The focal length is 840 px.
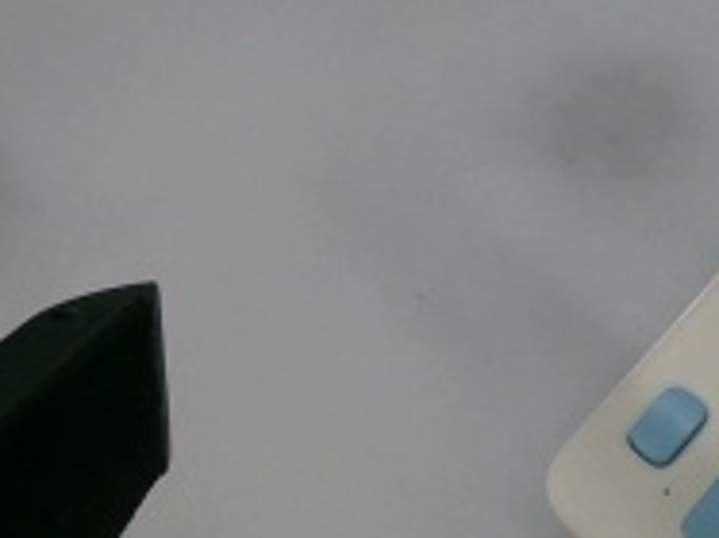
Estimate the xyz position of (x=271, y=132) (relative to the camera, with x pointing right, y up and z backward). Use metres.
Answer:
(-0.032, 0.051, -0.318)

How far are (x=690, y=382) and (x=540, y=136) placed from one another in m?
0.110

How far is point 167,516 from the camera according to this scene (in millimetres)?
257

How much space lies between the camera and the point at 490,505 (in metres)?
0.222

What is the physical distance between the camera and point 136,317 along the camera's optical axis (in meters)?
0.090

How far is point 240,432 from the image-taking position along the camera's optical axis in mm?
261

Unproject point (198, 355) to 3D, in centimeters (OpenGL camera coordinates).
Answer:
(-5.1, -2.8, -28.1)

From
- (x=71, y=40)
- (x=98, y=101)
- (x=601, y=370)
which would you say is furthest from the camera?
(x=71, y=40)

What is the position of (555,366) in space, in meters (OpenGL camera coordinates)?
(0.056, -0.028, -0.233)

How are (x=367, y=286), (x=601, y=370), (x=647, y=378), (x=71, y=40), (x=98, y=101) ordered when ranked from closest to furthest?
(x=647, y=378), (x=601, y=370), (x=367, y=286), (x=98, y=101), (x=71, y=40)

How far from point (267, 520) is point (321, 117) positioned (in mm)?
145

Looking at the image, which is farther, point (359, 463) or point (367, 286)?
point (367, 286)

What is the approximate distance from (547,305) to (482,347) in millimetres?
23

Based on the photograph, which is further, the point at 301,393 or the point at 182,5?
the point at 182,5

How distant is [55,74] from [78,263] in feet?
0.350

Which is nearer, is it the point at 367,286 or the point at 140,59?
the point at 367,286

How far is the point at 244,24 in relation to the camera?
35.3 cm

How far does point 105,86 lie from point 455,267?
0.188 metres

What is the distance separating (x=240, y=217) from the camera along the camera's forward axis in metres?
0.303

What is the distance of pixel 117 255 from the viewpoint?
31.6 centimetres

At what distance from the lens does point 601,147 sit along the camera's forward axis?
0.261 metres

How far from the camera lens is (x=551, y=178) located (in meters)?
0.263

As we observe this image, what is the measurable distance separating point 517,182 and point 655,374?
9.3 centimetres
